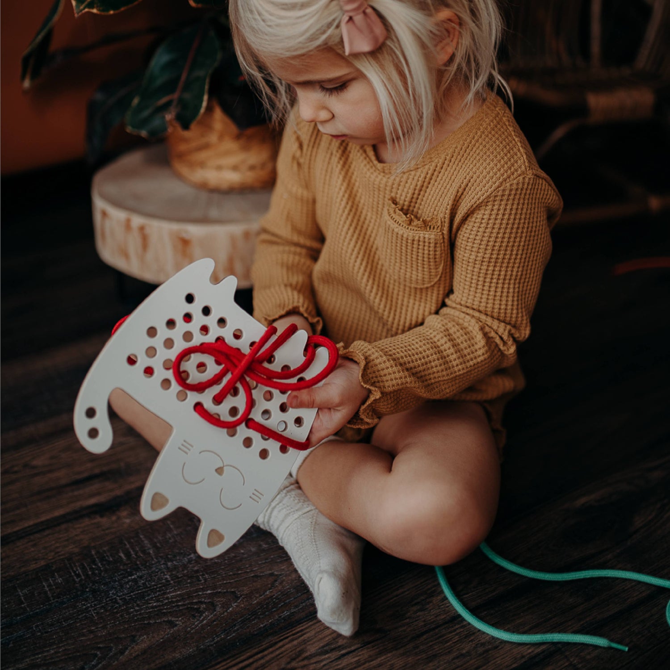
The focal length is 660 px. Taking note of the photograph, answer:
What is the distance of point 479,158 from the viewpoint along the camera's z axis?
2.37 feet

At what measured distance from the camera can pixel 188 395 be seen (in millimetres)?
658

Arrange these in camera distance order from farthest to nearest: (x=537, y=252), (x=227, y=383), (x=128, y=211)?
(x=128, y=211) > (x=537, y=252) > (x=227, y=383)

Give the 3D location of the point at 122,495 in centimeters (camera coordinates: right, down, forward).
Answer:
(-29, 22, 90)

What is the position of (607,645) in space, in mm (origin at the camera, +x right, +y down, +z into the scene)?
(293, 334, 705)

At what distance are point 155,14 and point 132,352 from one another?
1.16 m

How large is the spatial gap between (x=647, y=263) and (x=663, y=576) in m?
0.89

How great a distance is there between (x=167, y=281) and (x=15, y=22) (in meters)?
1.12

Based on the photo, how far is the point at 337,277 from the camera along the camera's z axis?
0.88 meters

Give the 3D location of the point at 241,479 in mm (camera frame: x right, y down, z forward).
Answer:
(-96, 149, 677)

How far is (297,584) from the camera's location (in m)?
0.77

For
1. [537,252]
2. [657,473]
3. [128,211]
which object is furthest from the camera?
[128,211]

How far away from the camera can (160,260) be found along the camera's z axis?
1.13 metres

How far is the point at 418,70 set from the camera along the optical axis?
0.62 m

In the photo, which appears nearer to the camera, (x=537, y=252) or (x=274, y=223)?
(x=537, y=252)

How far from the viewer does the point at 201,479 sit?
0.66 m

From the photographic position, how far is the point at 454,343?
2.46 ft

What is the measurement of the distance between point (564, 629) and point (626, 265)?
982 millimetres

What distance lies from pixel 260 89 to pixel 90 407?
503 millimetres

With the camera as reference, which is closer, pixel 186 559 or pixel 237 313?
pixel 237 313

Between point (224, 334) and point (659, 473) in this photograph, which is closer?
point (224, 334)

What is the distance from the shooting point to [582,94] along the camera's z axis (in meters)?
1.58

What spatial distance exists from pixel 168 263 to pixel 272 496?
22.5 inches
